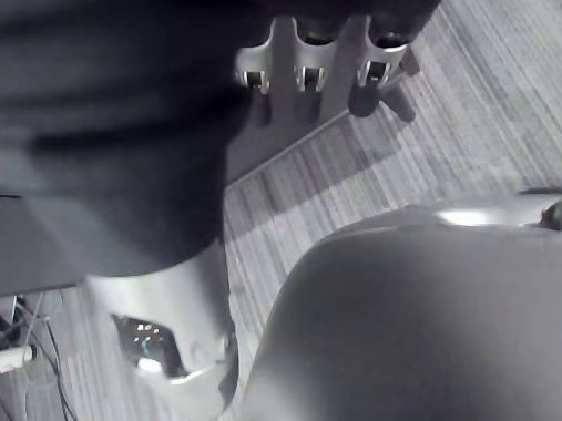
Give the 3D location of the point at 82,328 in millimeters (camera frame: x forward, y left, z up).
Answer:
(1211, 720, -428)

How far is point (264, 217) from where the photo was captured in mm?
799

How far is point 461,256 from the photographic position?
13.8 centimetres

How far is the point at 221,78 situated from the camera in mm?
51

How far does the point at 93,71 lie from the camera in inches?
1.59

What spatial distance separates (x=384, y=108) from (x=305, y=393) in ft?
2.143

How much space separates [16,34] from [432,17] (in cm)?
80.9

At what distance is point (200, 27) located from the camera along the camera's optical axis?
42 mm

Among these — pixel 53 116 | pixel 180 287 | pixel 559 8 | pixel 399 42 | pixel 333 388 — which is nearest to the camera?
pixel 53 116

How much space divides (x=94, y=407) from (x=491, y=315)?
4.450 feet

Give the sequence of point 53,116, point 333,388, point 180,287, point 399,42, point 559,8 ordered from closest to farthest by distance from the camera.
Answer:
point 53,116, point 180,287, point 399,42, point 333,388, point 559,8

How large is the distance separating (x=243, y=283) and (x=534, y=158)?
621 mm

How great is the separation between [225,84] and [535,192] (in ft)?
2.096

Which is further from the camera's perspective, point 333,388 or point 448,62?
point 448,62

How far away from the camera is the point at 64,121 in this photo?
0.144 ft

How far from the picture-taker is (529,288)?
0.416 feet

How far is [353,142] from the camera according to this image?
2.337ft

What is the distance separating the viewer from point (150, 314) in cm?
6.8

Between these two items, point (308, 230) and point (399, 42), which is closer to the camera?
point (399, 42)

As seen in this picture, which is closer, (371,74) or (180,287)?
(180,287)

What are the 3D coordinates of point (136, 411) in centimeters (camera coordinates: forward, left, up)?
(100.0, 42.9, -59.9)

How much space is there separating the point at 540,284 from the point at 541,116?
56.3cm

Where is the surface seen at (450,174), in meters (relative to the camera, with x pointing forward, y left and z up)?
(0.606, -0.307, 0.066)
